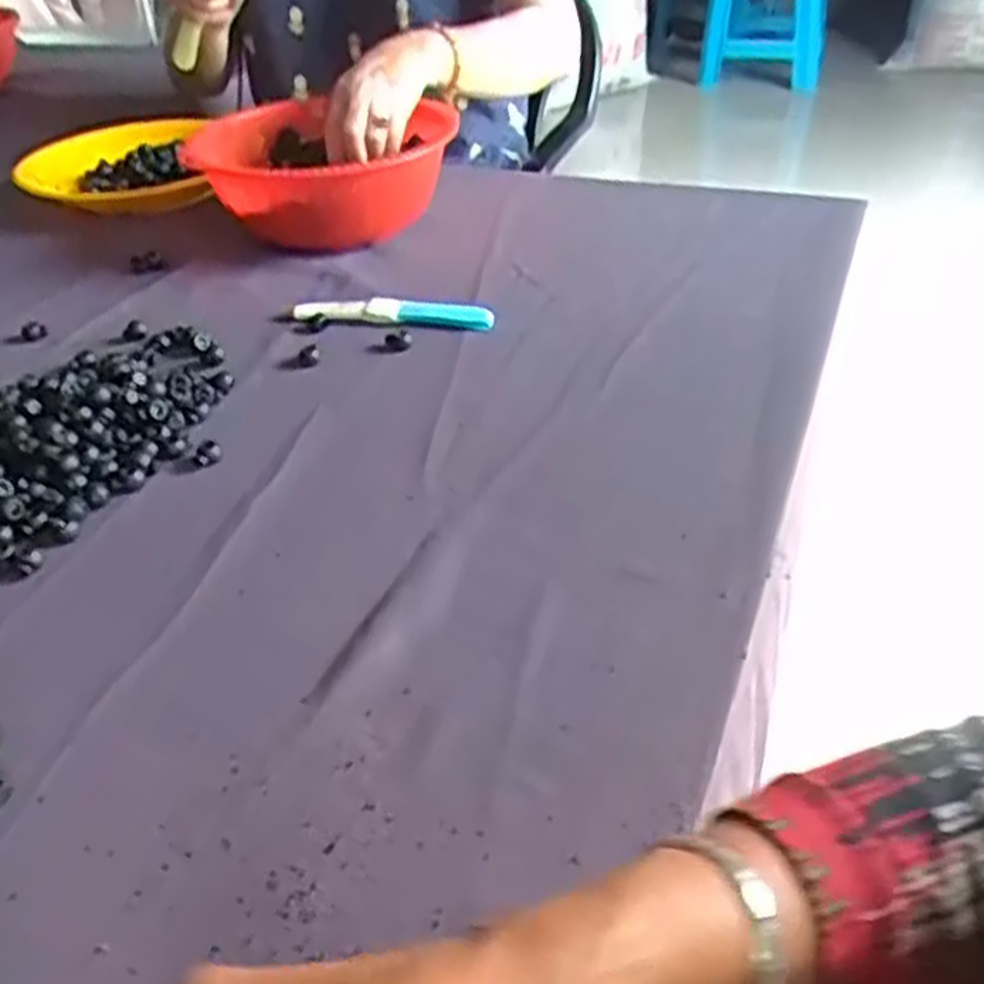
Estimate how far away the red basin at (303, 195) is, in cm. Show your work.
Edge pixels: (180, 158), (443, 162)
Real span ≈ 23.6 cm
Span in pixels = √((443 - 180)² + (162 - 158)²) = 263 px
Focal length ≈ 1000 px
Depth = focal length × real span / span in pixels = 1000 × 23.6 / 263 = 89.7 cm
